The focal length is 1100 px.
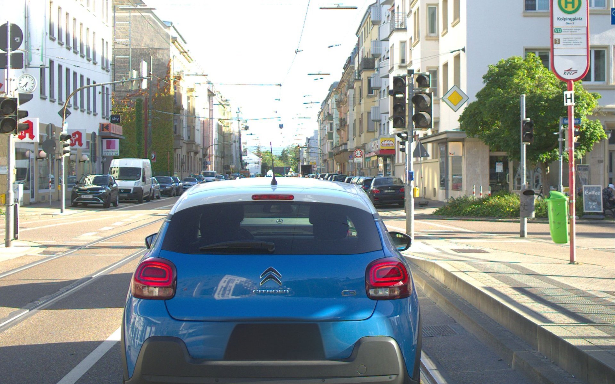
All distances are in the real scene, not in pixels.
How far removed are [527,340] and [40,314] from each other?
5589 millimetres

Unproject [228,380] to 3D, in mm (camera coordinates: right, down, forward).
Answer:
(-402, 997, 5716)

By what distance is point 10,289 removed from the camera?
14.5 meters

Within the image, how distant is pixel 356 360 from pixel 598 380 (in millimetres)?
2051

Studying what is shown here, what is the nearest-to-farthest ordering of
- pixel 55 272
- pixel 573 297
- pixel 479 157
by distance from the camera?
pixel 573 297 → pixel 55 272 → pixel 479 157

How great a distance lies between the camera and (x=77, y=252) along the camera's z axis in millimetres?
21319

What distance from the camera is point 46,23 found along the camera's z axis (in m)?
50.9

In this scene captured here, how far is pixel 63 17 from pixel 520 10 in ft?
78.3

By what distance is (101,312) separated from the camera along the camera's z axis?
1199 centimetres

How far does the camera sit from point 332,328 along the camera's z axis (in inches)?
229

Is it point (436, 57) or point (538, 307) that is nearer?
point (538, 307)

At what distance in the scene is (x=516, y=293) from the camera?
10976 mm

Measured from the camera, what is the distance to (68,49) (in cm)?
5808

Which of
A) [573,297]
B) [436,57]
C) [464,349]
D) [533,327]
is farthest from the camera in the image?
[436,57]

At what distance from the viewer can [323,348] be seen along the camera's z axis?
573 centimetres

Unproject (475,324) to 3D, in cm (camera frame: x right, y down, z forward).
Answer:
(164, 131, 1060)

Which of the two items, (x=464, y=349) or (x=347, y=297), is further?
(x=464, y=349)

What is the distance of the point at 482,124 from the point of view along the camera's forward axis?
135 feet

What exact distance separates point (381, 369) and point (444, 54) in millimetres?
51937

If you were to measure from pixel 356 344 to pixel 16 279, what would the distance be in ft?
36.2

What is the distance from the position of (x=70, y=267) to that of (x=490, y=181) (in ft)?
107

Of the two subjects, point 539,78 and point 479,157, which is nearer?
point 539,78

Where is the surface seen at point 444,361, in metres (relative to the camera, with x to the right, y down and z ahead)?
(1.15, 1.42, 9.04)
